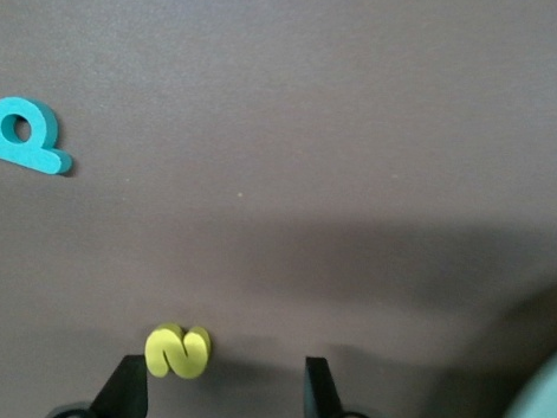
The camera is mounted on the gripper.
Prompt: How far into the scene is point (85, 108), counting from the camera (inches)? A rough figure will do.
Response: 7 inches

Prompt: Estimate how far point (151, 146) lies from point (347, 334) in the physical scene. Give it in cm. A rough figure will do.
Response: 10 centimeters

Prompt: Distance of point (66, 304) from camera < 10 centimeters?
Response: no

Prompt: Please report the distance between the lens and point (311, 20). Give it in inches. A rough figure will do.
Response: 6 inches

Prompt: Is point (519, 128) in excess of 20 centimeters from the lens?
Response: no

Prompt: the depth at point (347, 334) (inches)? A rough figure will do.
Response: 7 inches

